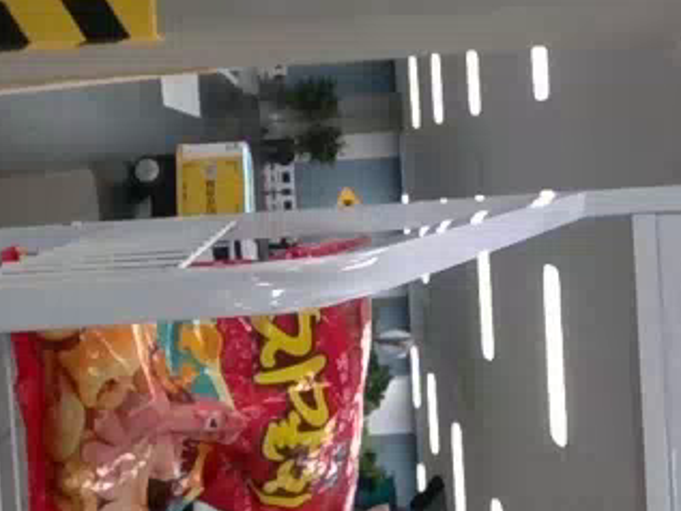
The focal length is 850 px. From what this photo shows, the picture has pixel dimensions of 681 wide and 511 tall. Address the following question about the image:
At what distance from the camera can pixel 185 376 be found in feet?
1.373

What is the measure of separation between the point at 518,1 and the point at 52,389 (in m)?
1.379

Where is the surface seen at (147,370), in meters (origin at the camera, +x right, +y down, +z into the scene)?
(-0.091, 0.053, 0.396)

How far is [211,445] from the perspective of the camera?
1.495 ft

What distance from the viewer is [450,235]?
1.127 ft

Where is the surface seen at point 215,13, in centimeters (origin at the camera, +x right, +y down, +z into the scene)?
(-22.9, -44.5, 151.2)

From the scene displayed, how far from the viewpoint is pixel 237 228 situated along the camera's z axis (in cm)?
49.7

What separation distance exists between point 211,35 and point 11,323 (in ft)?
4.680

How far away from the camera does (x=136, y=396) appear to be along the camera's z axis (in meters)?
0.392

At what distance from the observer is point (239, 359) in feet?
1.457

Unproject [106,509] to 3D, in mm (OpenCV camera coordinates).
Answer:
(-113, 122, 411)

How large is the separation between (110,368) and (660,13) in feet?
5.773

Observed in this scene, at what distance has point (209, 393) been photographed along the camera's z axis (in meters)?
0.421

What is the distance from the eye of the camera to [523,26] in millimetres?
1851

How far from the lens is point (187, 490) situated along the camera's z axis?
0.452 m
